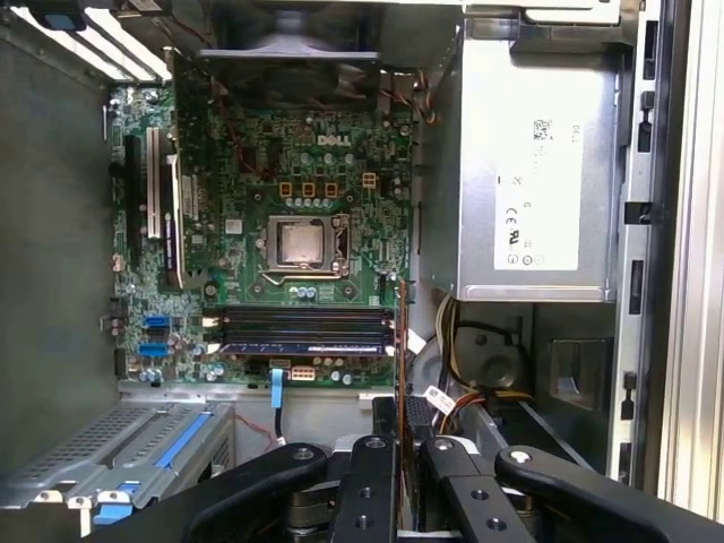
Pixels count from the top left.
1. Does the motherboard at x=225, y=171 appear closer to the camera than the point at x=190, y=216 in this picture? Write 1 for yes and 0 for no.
0
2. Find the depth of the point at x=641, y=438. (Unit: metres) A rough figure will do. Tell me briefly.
About 0.22 m from the camera.
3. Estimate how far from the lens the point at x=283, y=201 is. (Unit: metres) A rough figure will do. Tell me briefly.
Roughly 0.37 m.
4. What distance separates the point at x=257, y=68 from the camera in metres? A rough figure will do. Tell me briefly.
0.24 m from the camera.
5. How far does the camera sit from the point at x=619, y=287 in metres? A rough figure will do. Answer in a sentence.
It's roughly 0.22 m from the lens.
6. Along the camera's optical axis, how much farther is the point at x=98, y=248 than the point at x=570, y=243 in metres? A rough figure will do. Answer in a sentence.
It's 0.13 m farther away.
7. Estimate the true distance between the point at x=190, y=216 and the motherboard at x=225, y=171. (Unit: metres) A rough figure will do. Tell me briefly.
Around 0.07 m, point to point.
